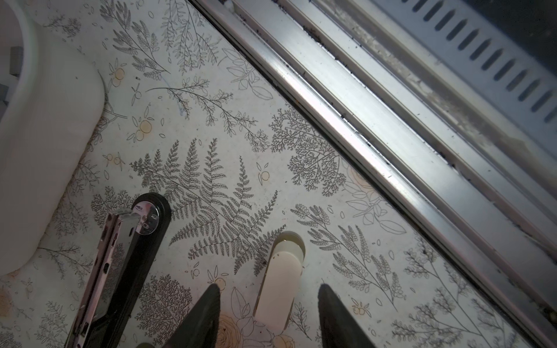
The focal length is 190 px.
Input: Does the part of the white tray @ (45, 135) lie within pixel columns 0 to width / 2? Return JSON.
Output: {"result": "yes"}
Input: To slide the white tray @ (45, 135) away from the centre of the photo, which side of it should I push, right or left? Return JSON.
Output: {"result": "right"}
